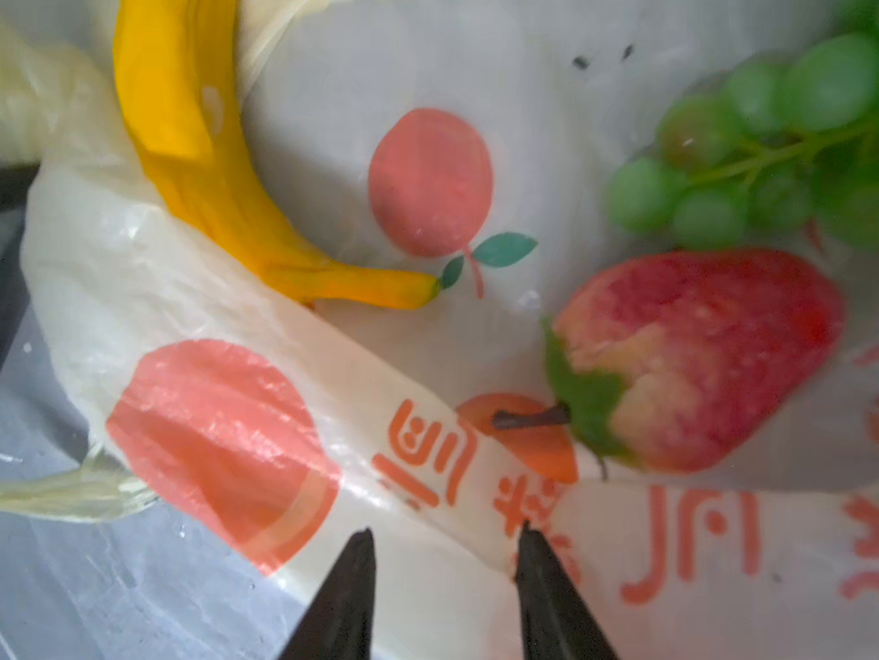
With x increasing rightward, is the step dx from the image centre to the red strawberry at (697, 358) positive?

yes

Someone meant to say 'the left one' of the yellow banana at (187, 93) and the red strawberry at (697, 358), as the camera sees them, but said 'the right one' by mistake. Which did they intend, the red strawberry at (697, 358) or the yellow banana at (187, 93)?

the yellow banana

